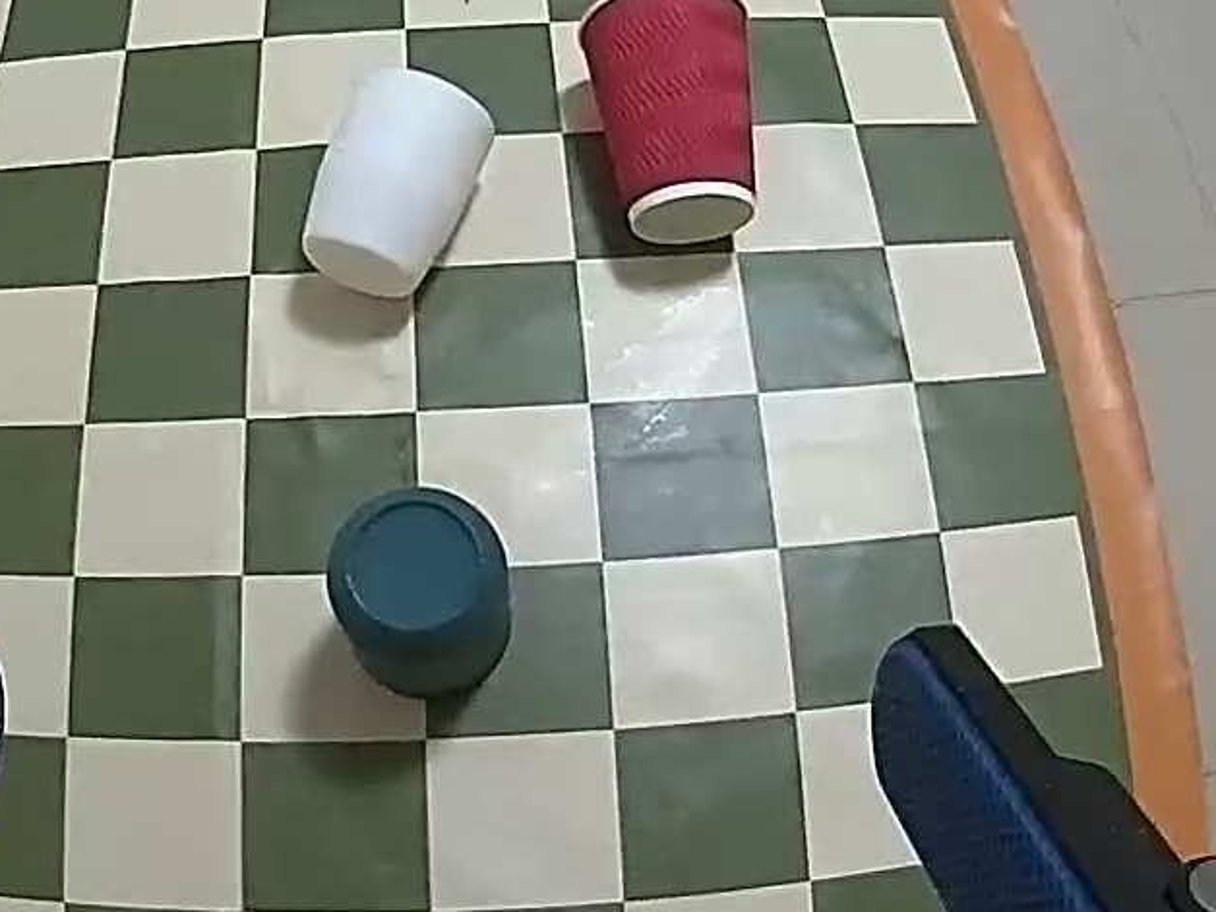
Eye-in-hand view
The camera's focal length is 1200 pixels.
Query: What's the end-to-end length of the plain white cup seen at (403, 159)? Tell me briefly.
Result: Around 103mm long.
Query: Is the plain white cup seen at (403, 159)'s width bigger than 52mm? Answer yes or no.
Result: yes
